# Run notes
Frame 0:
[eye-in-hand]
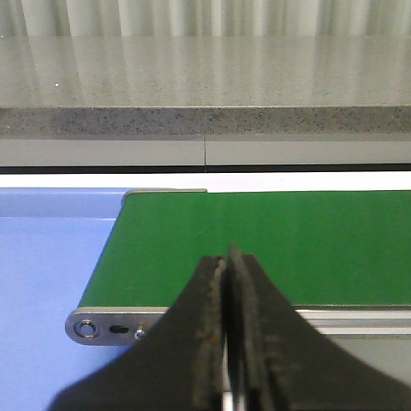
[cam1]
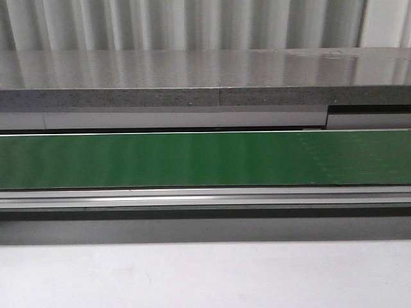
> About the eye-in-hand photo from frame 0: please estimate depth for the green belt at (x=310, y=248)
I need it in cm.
About 31.0 centimetres
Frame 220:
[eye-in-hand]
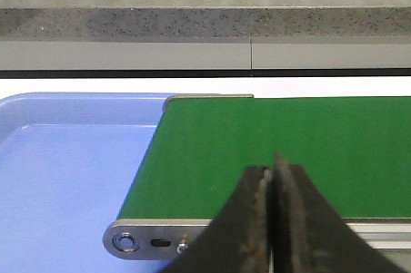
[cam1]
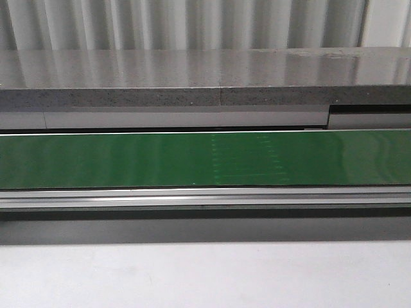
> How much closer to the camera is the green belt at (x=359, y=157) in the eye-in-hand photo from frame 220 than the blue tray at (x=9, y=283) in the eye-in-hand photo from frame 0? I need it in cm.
7.1 centimetres
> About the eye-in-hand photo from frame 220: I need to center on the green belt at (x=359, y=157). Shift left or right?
Right
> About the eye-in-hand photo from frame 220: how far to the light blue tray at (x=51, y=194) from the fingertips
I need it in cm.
About 32.5 centimetres
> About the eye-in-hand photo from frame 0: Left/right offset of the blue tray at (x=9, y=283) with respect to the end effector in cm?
18.9 centimetres to the left
